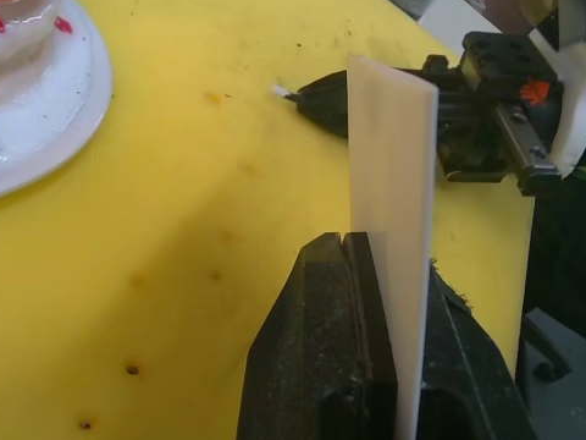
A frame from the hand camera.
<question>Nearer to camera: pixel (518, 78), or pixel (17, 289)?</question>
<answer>Pixel (17, 289) is nearer.</answer>
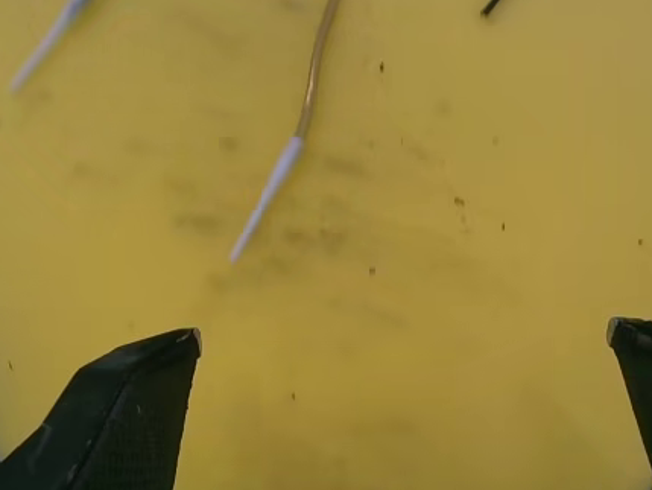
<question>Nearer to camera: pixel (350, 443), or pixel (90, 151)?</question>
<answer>Pixel (350, 443) is nearer.</answer>
